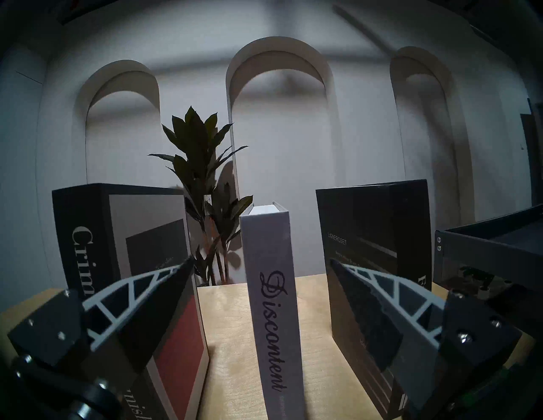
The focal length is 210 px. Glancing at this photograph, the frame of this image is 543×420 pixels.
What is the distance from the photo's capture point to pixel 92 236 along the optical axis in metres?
0.112

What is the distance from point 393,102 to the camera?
1.454m

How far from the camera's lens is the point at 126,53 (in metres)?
1.335

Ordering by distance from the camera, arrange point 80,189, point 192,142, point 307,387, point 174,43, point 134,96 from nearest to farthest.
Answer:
1. point 80,189
2. point 307,387
3. point 192,142
4. point 174,43
5. point 134,96

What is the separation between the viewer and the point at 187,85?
1378 millimetres

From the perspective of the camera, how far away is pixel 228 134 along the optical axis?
1.401 m

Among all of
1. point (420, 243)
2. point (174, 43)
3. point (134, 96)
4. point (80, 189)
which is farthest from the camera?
point (134, 96)

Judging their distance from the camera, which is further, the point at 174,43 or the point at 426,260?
the point at 174,43

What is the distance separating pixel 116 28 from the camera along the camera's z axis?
1.313 metres

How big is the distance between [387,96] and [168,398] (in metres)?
1.958

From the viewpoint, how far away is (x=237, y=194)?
1474mm

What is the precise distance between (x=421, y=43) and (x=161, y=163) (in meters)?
2.504

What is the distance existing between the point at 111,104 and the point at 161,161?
2.321 ft

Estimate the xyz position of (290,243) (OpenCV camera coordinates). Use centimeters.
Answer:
(1.4, 2.1, 12.3)

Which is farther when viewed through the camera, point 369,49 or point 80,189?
point 369,49

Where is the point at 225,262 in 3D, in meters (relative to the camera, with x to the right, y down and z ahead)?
(-0.283, 0.379, 1.419)

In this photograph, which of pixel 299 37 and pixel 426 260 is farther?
pixel 299 37

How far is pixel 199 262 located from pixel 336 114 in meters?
1.414

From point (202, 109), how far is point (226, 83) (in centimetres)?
26.3

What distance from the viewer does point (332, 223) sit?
10.17 inches

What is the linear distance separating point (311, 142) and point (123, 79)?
1.687m

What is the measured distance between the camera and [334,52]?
1.418m

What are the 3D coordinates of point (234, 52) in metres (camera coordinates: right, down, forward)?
(-0.227, -1.141, 1.384)
